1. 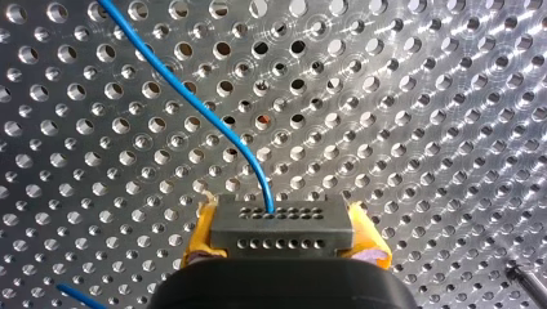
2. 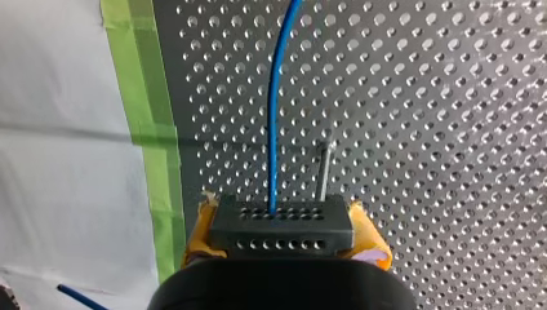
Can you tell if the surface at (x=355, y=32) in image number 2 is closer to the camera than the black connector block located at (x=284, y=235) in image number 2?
No.
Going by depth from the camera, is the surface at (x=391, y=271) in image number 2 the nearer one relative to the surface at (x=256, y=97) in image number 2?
No.
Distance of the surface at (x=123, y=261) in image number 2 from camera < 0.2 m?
No.
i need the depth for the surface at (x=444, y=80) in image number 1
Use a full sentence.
From where the picture was taken, the surface at (x=444, y=80) in image number 1 is about 0.216 m away.
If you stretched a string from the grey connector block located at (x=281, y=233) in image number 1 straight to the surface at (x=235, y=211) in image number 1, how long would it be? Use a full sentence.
The surface at (x=235, y=211) in image number 1 lies at a distance from the grey connector block located at (x=281, y=233) in image number 1 of about 0.018 m.
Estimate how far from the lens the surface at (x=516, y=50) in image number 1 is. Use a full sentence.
By my estimate, the surface at (x=516, y=50) in image number 1 is 0.209 m from the camera.
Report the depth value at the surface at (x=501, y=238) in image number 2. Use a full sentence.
The range from the camera to the surface at (x=501, y=238) in image number 2 is 0.387 m.
